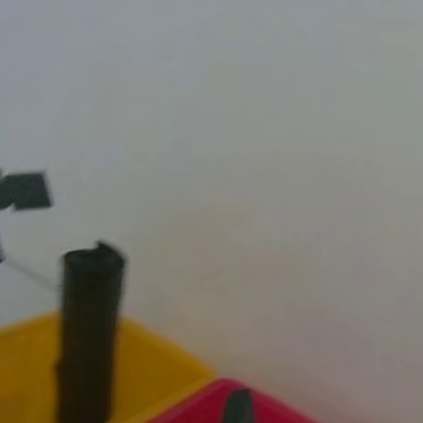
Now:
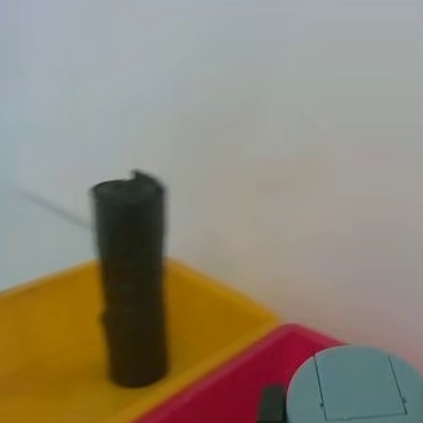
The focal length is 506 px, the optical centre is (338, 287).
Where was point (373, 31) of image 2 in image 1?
[229, 178]
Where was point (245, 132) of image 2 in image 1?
[119, 235]
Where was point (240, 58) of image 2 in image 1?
[120, 177]
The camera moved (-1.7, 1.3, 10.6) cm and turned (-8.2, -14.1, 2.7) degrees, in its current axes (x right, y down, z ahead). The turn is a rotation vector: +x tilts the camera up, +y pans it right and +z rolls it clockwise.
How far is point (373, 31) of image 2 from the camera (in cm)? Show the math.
In image 1: (229, 178)
Lens distortion: small
With the camera's turn undone = (229, 178) rotated by (8.2, 14.1, -2.7) degrees = (347, 105)
Disparity in y = 105 - 31 = 74 px
Pixels from centre = 105 - 287 = -182 px
Depth = (focal length * move down - pixels from centre * move ahead) / disparity = (506 * 1.3 - (-182) * 10.6) / 74 = (657.8 - (-1929.2)) / 74 = 2587 / 74 = 35.0 cm
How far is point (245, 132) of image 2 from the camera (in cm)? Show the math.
In image 1: (119, 235)
Lens distortion: small
With the camera's turn undone = (119, 235) rotated by (8.2, 14.1, -2.7) degrees = (248, 174)
Disparity in y = 174 - 132 = 42 px
Pixels from centre = 174 - 287 = -113 px
Depth = (focal length * move down - pixels from centre * move ahead) / disparity = (506 * 1.3 - (-113) * 10.6) / 42 = (657.8 - (-1197.8)) / 42 = 1855.6 / 42 = 44.2 cm
